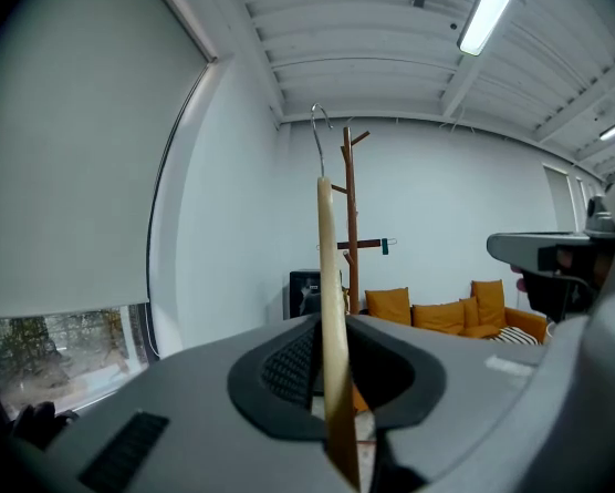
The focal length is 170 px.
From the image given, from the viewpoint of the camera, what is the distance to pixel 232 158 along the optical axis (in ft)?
3.392

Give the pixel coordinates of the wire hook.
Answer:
(321, 153)

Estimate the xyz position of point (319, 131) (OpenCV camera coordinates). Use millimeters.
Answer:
(111, -1352, 1700)

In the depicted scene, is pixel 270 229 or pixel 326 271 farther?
pixel 270 229

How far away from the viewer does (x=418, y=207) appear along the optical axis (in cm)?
143.2

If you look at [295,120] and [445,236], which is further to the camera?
[295,120]

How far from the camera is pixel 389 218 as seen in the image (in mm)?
1498

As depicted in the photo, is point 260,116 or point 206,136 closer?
point 206,136

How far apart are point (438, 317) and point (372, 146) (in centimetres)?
184.5

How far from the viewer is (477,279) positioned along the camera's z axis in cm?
124.7

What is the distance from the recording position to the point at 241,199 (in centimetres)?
119.4

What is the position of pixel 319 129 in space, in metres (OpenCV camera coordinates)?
(0.111, -1.387, 1.702)

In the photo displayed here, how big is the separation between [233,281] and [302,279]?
484 millimetres

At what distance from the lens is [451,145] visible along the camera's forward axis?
133.3cm

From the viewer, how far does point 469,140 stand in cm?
126.6

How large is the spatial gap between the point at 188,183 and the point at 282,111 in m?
1.527

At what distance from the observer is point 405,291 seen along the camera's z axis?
1339 millimetres

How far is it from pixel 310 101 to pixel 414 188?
1.554 m
